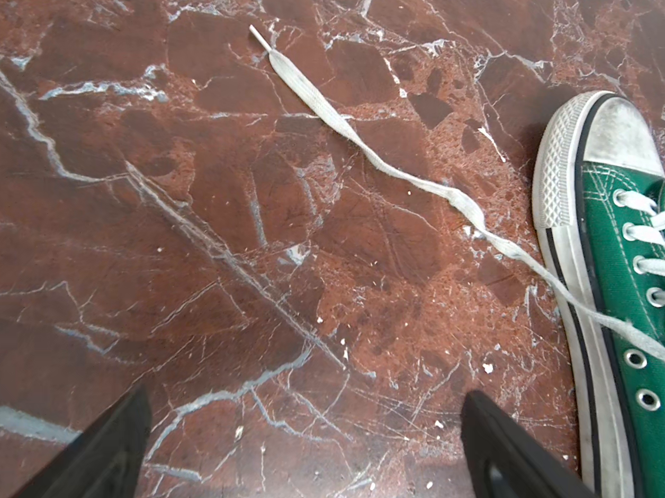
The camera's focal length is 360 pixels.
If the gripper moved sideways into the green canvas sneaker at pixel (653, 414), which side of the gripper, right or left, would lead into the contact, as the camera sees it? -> right
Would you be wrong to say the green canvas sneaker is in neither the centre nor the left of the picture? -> no
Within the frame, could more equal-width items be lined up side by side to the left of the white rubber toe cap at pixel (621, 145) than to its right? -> yes
